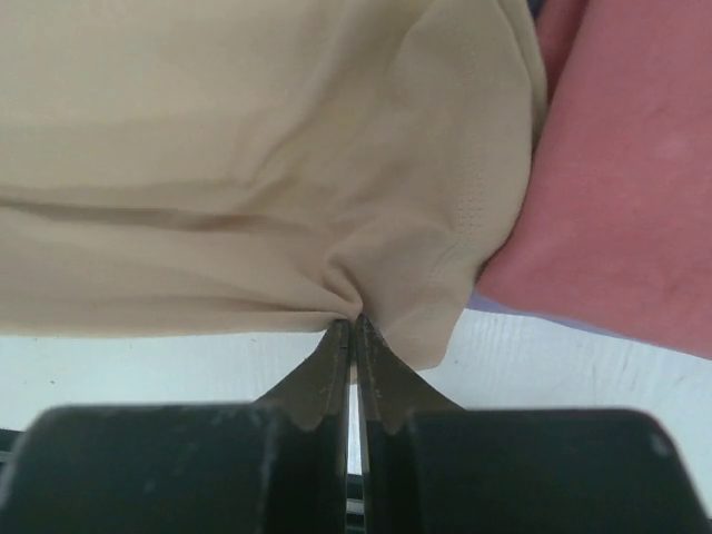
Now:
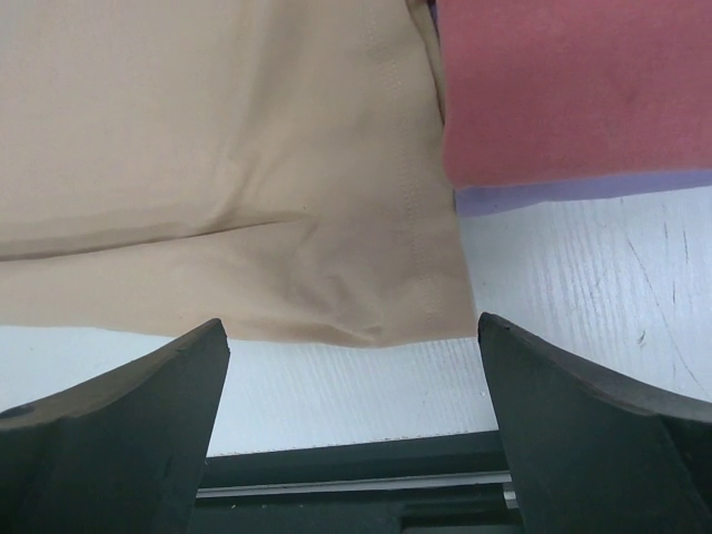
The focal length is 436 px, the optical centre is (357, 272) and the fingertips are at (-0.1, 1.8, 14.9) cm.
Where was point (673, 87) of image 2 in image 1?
[707, 294]
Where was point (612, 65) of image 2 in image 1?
[668, 255]
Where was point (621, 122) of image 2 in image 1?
[655, 307]
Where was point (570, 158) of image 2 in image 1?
[597, 318]
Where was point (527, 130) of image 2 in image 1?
[574, 284]
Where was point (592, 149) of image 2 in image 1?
[620, 318]
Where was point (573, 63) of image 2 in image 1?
[638, 243]
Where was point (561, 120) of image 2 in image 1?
[605, 286]
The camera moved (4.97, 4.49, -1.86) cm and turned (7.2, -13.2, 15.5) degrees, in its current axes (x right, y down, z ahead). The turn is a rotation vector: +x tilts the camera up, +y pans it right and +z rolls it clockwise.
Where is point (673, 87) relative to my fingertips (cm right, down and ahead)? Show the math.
Same point in image 1: (707, 294)
Lens distortion: small
Corrected for the turn = (707, 294) rotated by (-7.2, 13.2, -15.5) degrees = (912, 226)
Shift in x = 912 - 673 = 239 px
Pixels from centre = 912 - 357 = 555 px
Depth = (focal length * move right - pixels from centre * move ahead) / shift = (436 * 4.97 - 555 * (-1.86)) / 239 = (2166.92 - (-1032.3)) / 239 = 3199.22 / 239 = 13.4 cm
Right of the camera ≈ 9.9 cm
Down from the camera ≈ -5.8 cm
Offset = (right, down, depth) - fingertips = (9.9, -5.8, 13.4) - (-0.1, 1.8, 14.9) = (10.0, -7.6, -1.5) cm
Between the fingers? no
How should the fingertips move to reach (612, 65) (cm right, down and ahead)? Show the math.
Same point in image 1: (668, 255)
Lens distortion: small
Corrected for the turn = (668, 255) rotated by (-7.2, 13.2, -15.5) degrees = (834, 196)
Shift in x = 834 - 612 = 222 px
Pixels from centre = 834 - 357 = 477 px
Depth = (focal length * move right - pixels from centre * move ahead) / shift = (436 * 4.97 - 477 * (-1.86)) / 222 = (2166.92 - (-887.22)) / 222 = 3054.14 / 222 = 13.8 cm
Right of the camera ≈ 8.2 cm
Down from the camera ≈ -6.7 cm
Offset = (right, down, depth) - fingertips = (8.2, -6.7, 13.8) - (-0.1, 1.8, 14.9) = (8.3, -8.5, -1.1) cm
Between the fingers? no
